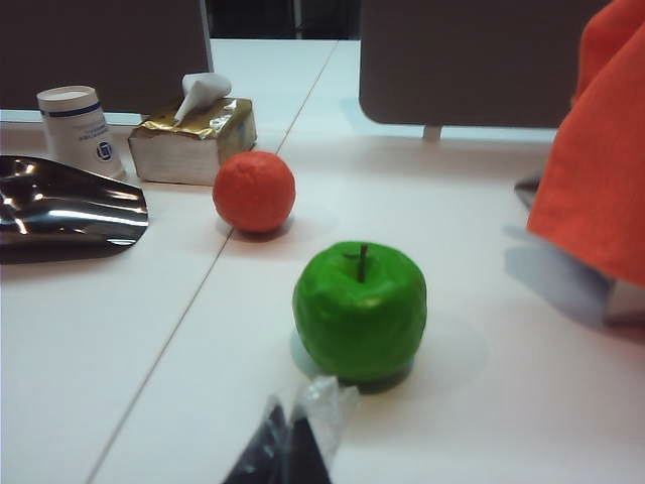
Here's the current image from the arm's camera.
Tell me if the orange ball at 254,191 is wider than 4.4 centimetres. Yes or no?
Yes
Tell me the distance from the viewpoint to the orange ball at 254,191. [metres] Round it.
I'd estimate 0.38 metres.
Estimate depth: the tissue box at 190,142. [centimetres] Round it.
About 48 centimetres from the camera.
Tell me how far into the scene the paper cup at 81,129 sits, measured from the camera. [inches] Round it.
It's 18 inches away.
